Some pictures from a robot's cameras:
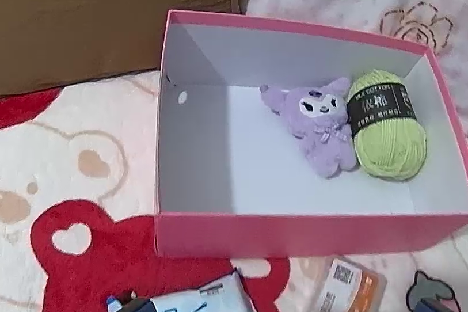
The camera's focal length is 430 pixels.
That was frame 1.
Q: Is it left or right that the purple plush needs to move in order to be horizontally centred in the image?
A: Left.
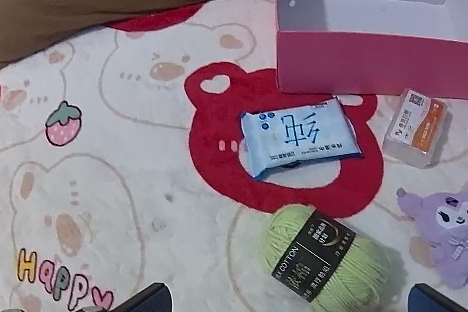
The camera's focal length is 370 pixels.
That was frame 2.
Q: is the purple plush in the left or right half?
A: Right.
